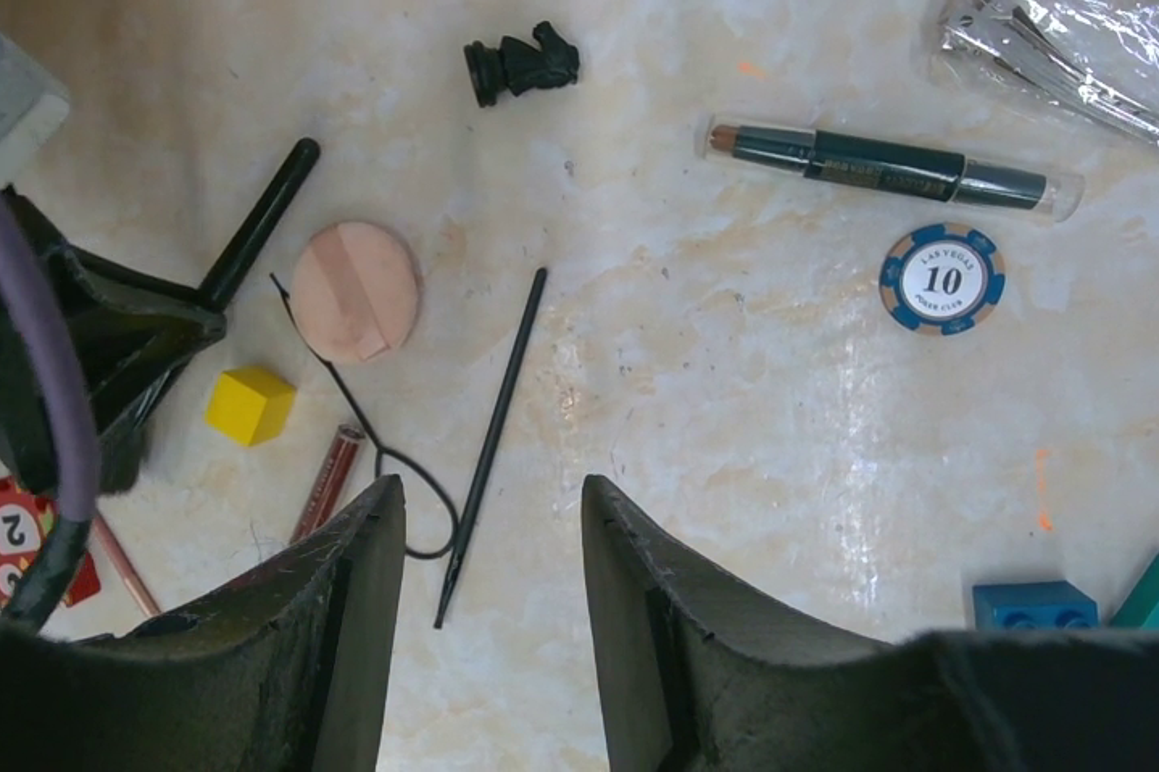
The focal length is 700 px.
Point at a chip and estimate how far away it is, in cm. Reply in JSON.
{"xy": [945, 265], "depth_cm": 24.8}
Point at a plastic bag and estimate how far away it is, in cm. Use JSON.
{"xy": [1096, 55], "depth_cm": 22.8}
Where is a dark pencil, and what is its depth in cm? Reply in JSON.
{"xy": [542, 273], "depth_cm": 28.3}
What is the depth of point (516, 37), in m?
0.275
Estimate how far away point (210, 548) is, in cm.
34.2
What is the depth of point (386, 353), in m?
0.305
